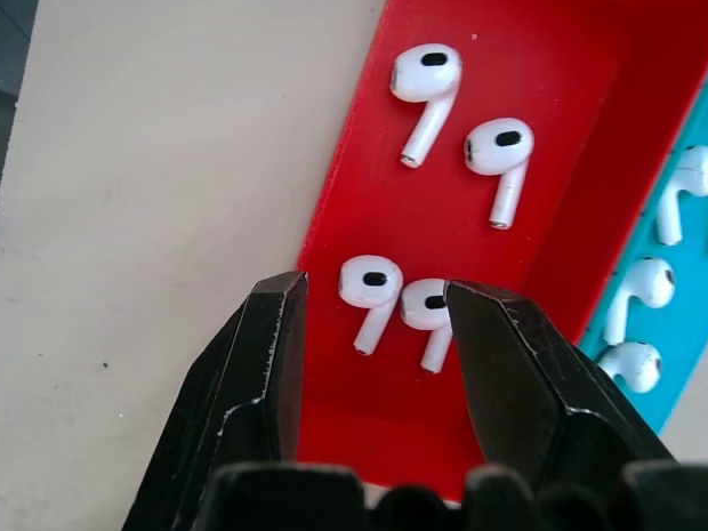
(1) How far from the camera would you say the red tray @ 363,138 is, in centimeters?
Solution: Maybe 12.6 centimeters.
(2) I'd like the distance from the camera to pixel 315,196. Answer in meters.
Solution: Looks like 0.130 meters.
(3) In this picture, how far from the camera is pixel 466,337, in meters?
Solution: 0.104 meters.
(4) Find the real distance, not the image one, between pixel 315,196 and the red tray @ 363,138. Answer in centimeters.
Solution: Looks like 2.1 centimeters.
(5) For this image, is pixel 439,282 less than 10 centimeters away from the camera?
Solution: no
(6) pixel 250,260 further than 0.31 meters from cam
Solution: no
